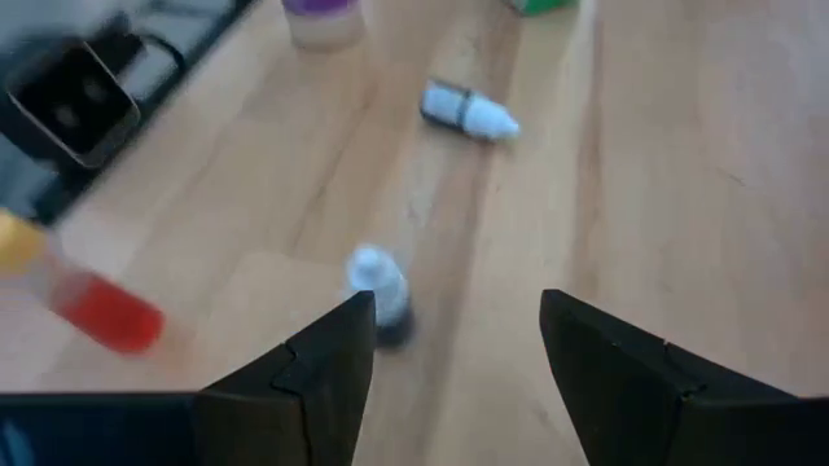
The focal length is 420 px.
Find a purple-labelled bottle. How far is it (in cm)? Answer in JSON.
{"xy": [324, 20], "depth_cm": 24.1}
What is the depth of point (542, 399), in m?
0.136
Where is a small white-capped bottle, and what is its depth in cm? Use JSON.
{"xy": [372, 269], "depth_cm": 11.9}
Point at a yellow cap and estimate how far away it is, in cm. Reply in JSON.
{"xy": [21, 234], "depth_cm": 10.9}
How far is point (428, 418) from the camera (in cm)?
13.4
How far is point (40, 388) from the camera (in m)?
0.148
